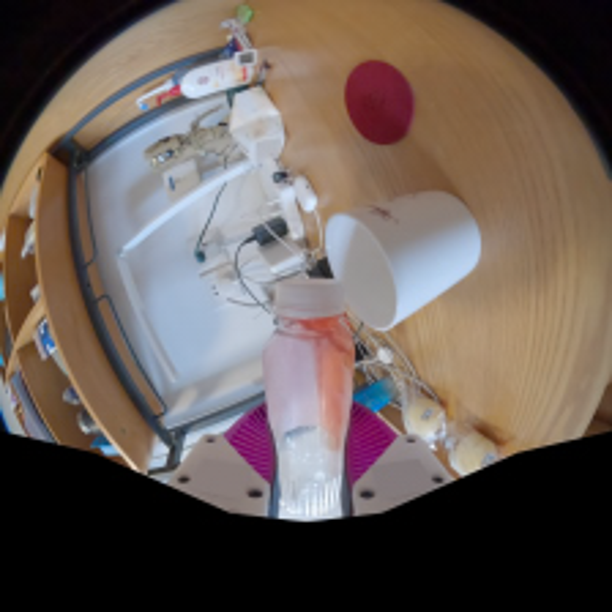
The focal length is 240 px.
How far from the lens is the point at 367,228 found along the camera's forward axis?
0.109 meters

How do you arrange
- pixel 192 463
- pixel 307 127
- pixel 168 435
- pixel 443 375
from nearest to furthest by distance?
pixel 192 463 → pixel 443 375 → pixel 307 127 → pixel 168 435

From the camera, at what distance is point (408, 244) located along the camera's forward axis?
0.351 ft

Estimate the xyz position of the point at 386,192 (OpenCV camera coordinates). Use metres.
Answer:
(0.075, -0.106, 0.200)

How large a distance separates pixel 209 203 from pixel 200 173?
82 mm

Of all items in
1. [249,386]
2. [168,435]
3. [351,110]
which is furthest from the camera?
[249,386]

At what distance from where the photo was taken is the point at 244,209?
0.519 metres

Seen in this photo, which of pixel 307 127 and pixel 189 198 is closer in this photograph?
pixel 307 127

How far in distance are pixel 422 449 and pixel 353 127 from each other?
25.9 centimetres

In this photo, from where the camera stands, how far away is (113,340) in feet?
1.270

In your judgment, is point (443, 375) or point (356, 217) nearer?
point (356, 217)

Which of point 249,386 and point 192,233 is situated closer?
point 192,233

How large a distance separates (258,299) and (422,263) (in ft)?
1.517

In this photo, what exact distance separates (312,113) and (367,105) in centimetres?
11.0

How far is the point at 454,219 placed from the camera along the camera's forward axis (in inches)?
4.72

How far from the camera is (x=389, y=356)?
331mm

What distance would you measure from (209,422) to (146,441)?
185mm

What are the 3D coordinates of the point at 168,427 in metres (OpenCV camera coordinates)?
(-0.378, 0.333, 0.502)

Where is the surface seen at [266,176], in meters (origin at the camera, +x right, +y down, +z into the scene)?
(-0.087, -0.276, 0.455)

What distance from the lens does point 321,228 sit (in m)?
0.376

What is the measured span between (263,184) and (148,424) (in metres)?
0.615

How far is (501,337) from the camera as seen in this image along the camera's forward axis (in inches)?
5.37

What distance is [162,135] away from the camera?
42.1 cm
